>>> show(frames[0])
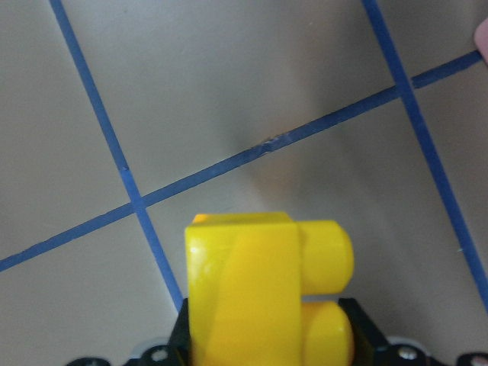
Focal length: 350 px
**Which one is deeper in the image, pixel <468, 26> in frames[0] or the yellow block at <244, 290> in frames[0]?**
Pixel <468, 26> in frames[0].

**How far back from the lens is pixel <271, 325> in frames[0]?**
0.119 m.

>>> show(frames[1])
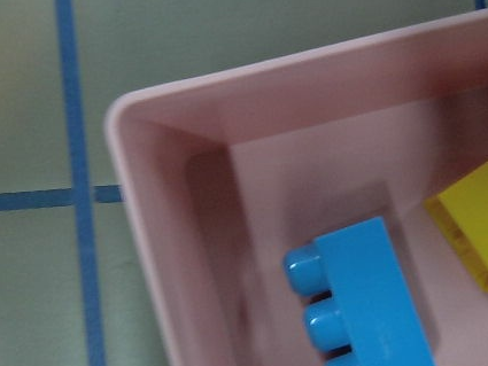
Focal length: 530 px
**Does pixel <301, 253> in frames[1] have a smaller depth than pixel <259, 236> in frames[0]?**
No.

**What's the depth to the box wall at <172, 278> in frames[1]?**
0.231 m.

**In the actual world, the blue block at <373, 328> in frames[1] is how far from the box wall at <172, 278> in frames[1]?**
0.111 m.

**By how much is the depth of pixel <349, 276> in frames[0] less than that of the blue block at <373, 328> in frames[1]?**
0.145 m.

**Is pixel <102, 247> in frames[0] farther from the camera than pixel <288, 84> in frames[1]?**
Yes.

